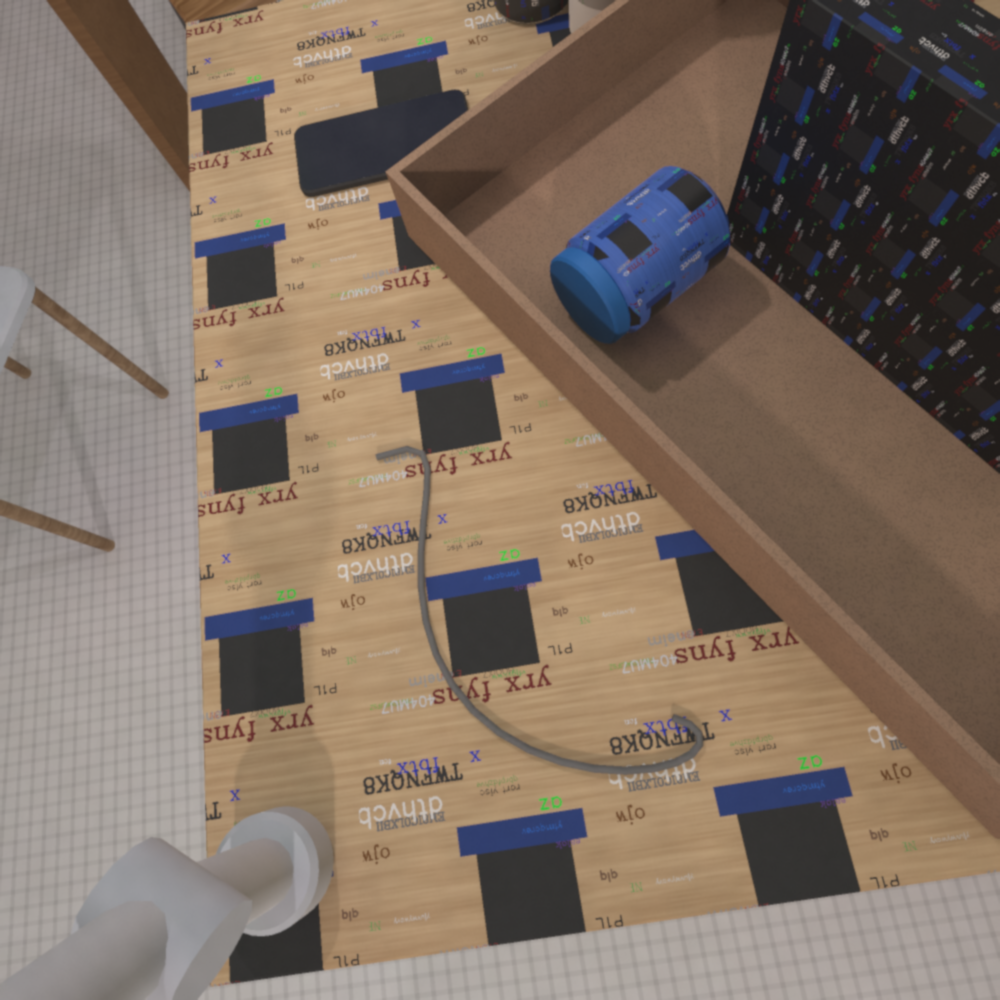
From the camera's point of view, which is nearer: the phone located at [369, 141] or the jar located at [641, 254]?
The jar.
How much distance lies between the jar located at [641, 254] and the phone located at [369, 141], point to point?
11.8 inches.
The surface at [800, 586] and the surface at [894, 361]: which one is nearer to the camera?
The surface at [800, 586].
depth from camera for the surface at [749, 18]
24.5 inches.
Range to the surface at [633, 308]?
19.2 inches.
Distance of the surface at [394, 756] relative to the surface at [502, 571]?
5.8 inches.
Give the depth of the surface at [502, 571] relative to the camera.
19.9 inches.
